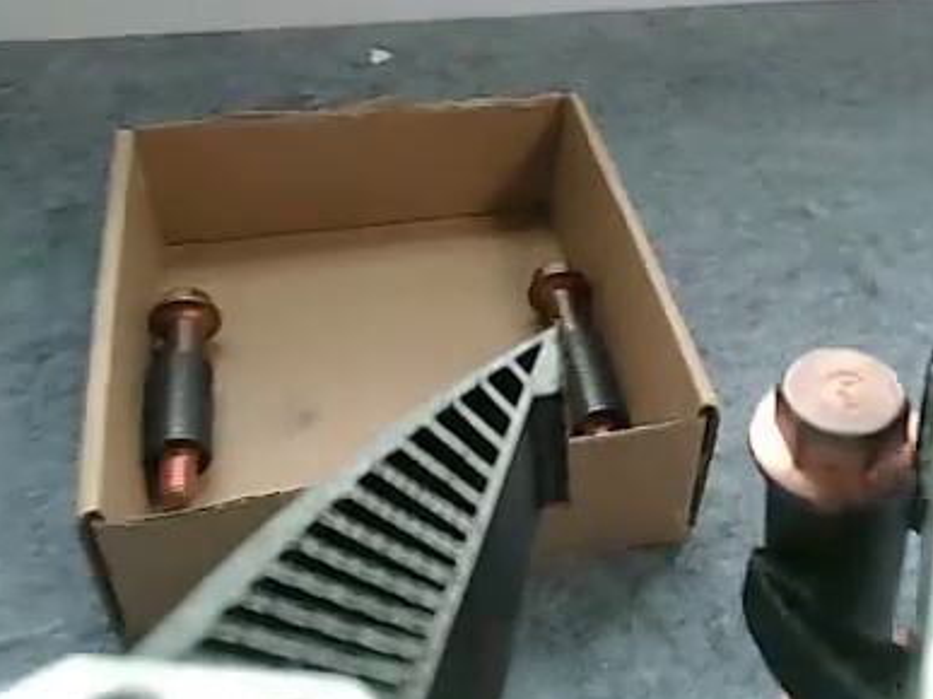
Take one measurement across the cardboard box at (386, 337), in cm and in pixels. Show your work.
Real span ≈ 15.1 cm
Edges: (88, 391), (667, 287)
Span in pixels = sqrt((667 - 88)^2 + (391 - 287)^2) = 588 px
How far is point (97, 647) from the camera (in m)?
0.269
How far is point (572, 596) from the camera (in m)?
0.291
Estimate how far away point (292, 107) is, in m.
0.449
